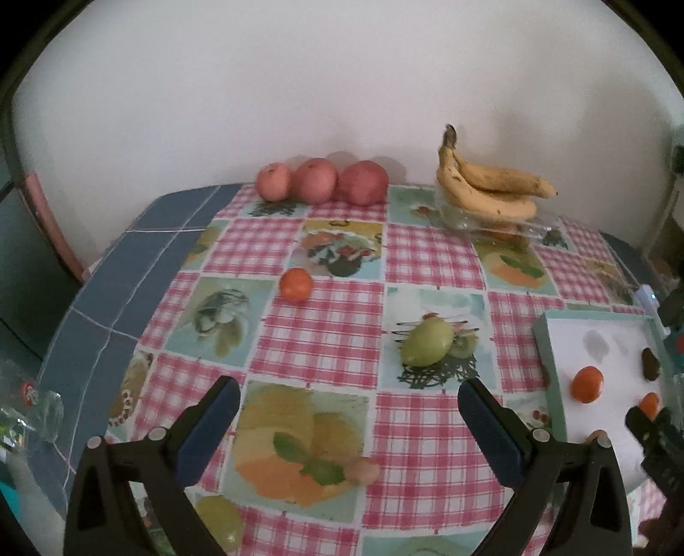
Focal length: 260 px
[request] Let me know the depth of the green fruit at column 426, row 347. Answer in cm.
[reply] 21.7 cm.
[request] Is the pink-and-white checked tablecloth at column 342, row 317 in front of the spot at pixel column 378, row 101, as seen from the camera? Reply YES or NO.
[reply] YES.
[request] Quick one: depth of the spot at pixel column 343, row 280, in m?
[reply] 0.302 m.
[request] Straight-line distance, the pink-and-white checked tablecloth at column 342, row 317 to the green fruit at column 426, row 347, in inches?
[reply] 3.8 in.
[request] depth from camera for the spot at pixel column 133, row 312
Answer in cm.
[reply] 28.5 cm.
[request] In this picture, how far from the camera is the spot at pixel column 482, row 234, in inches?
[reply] 13.8 in.
